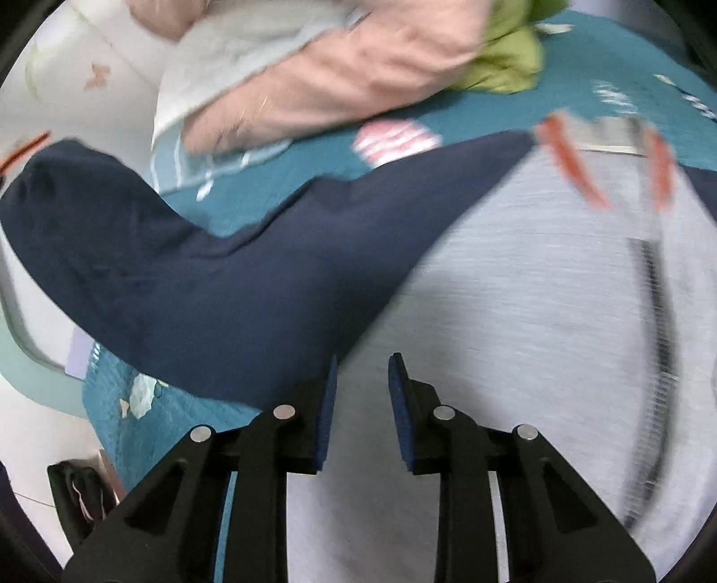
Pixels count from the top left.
Let me check the distance from the spot at (363, 59) to the jacket at pixel (538, 314). (in millimeters) No need to be exact. Format: JSON
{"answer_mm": 249}
Along the viewing direction, how far away is the jacket at pixel (538, 314) in millimeters? No need to be exact. Format: JSON
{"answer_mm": 133}
What is the distance between the camera and the spot at (567, 248) in millimeters? No need to be exact. Format: JSON
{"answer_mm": 137}
Is the spot at (574, 359) located more distant from the camera compared to the spot at (363, 59)? Format: JSON
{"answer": false}
How far from the camera would you say the spot at (523, 364) is in millimeters? No need to be exact. Format: JSON
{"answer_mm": 127}
